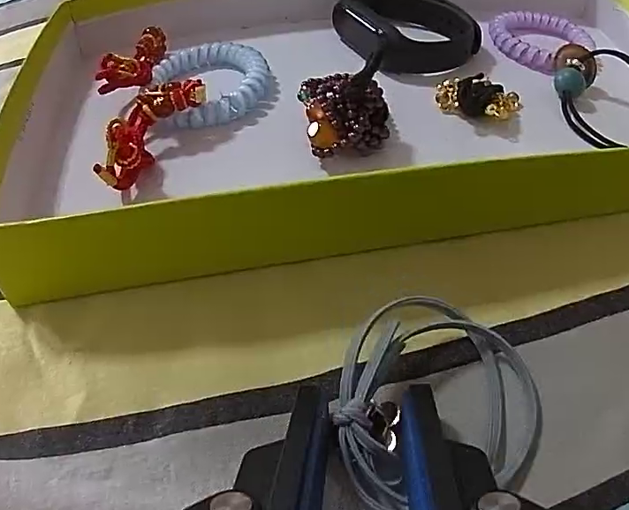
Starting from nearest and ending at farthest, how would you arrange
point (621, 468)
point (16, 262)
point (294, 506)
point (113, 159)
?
point (294, 506), point (621, 468), point (16, 262), point (113, 159)

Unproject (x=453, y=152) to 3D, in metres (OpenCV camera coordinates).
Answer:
(0.048, -0.036, 0.181)

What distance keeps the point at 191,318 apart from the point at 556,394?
0.099 meters

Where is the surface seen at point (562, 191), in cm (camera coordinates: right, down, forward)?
(7.3, -1.9, 14.8)

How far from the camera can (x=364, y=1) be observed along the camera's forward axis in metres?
0.233

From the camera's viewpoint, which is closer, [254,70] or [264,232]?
[264,232]

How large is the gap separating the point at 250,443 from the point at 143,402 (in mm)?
30

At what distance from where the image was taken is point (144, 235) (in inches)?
5.25

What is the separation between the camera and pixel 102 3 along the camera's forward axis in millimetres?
219

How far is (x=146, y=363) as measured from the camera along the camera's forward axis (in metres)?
0.136

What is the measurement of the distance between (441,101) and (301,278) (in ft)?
0.298

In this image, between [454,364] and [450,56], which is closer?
[454,364]

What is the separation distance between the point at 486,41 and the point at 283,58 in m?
0.095

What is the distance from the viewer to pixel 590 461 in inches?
4.49

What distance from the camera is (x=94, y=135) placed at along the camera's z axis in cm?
19.5

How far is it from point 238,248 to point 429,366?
5.9 centimetres

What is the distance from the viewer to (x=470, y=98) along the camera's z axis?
0.185 metres

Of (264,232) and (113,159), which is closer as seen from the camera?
(264,232)

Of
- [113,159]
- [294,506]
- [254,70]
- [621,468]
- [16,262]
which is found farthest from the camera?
[254,70]

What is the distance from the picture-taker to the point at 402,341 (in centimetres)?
13.6

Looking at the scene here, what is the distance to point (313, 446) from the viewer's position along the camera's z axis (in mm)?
98

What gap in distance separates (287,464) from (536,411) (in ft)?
0.227

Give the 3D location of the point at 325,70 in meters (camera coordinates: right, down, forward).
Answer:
(0.004, -0.076, 0.214)
